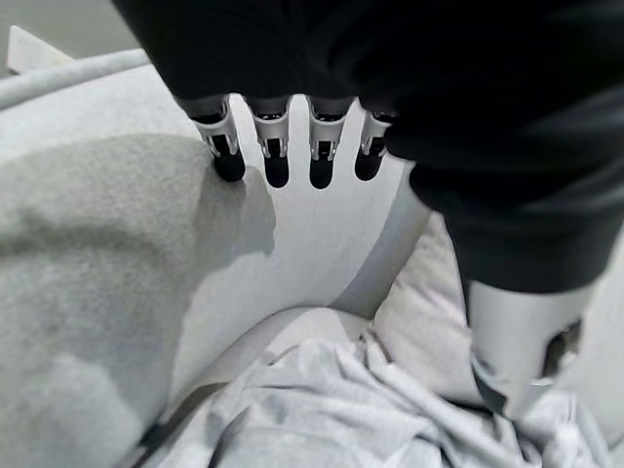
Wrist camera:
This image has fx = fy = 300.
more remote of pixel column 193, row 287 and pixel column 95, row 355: pixel column 193, row 287
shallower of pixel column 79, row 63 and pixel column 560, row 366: pixel column 560, row 366
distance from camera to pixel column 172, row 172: 0.102 m
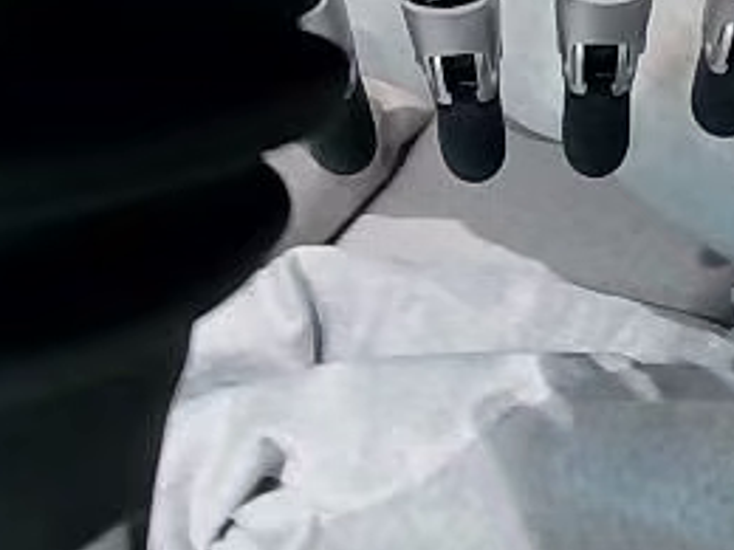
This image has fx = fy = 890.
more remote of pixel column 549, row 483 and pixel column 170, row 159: pixel column 549, row 483
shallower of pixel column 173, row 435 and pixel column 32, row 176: pixel column 32, row 176
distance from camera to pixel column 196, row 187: 0.064 m
